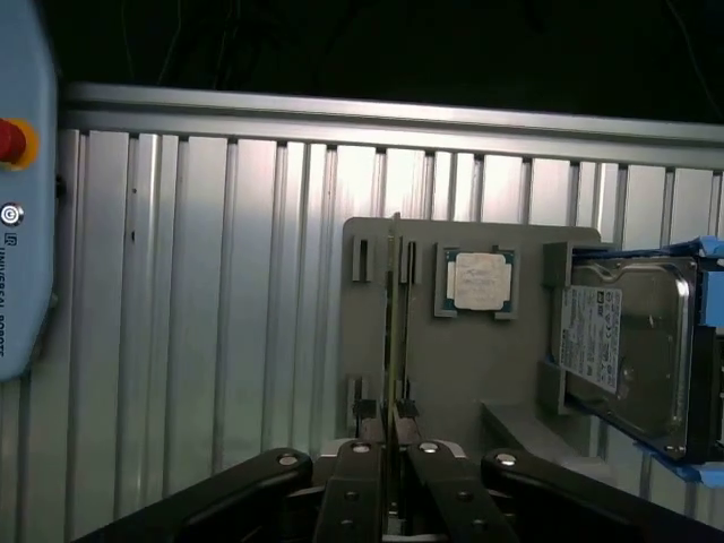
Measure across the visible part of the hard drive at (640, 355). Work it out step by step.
Physical size ≈ 10.2 cm
Edge pixels: (640, 441), (641, 253)
Apparent size = √((641 − 640)² + (441 − 253)²) = 188 px
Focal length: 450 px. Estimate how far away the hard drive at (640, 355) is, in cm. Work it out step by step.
Distance = focal length × physical size / apparent size = 450 × 10.2 / 188 = 24.4 cm
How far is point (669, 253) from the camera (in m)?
0.224
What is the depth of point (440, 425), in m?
0.352
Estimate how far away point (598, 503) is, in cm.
8.3
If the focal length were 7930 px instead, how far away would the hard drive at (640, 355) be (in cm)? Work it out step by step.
Distance = focal length × physical size / apparent size = 7930 × 10.2 / 188 = 430.2 cm
